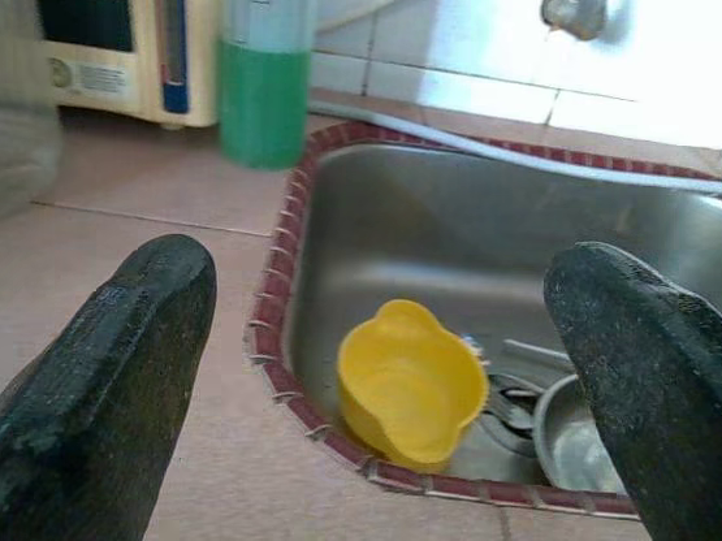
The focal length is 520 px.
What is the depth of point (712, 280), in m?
0.47
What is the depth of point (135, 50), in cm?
31.9
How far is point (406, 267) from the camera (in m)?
0.50
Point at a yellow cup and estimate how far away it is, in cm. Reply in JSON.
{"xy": [410, 381], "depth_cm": 38.2}
